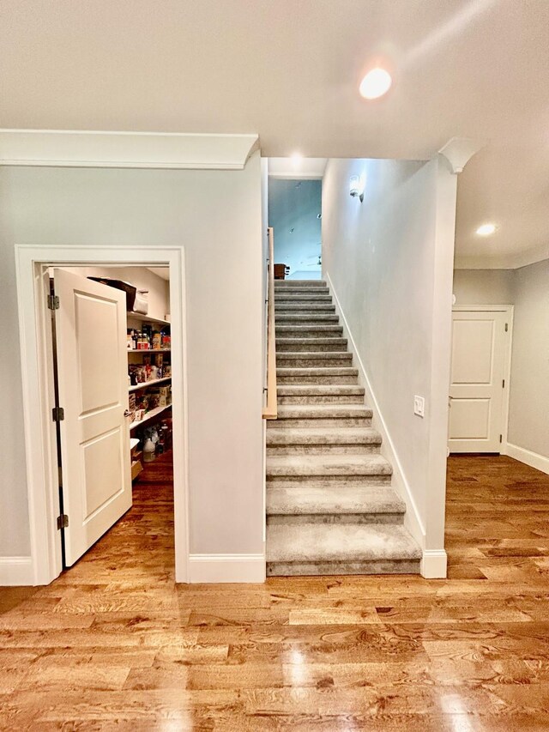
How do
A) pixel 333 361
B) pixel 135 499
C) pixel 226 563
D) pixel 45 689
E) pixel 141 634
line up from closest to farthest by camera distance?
pixel 45 689
pixel 141 634
pixel 226 563
pixel 135 499
pixel 333 361

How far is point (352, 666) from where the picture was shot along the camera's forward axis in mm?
1368

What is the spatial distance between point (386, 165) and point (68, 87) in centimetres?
221

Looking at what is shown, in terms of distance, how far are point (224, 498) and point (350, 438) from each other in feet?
4.15

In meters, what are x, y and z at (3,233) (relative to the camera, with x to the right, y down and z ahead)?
(-1.51, -0.73, 1.72)

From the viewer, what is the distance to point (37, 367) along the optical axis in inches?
70.3

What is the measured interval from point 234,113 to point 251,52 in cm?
35

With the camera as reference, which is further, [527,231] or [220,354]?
[527,231]

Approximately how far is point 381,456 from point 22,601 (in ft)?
8.25

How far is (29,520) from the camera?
182 centimetres

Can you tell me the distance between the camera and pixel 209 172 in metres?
1.72

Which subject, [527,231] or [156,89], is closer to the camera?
[156,89]

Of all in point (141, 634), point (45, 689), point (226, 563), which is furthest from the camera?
point (226, 563)

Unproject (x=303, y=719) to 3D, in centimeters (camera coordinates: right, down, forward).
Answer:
(11, 134, 118)

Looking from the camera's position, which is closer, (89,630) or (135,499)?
(89,630)

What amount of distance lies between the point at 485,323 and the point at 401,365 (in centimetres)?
260

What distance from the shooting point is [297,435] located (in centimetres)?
265

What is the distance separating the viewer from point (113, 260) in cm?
175

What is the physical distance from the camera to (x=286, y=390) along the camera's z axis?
313 cm

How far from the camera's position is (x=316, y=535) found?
6.74 feet

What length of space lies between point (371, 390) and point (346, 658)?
6.47ft

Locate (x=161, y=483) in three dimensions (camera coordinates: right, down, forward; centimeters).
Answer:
(-117, 122, 321)

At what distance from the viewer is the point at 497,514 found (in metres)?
2.64
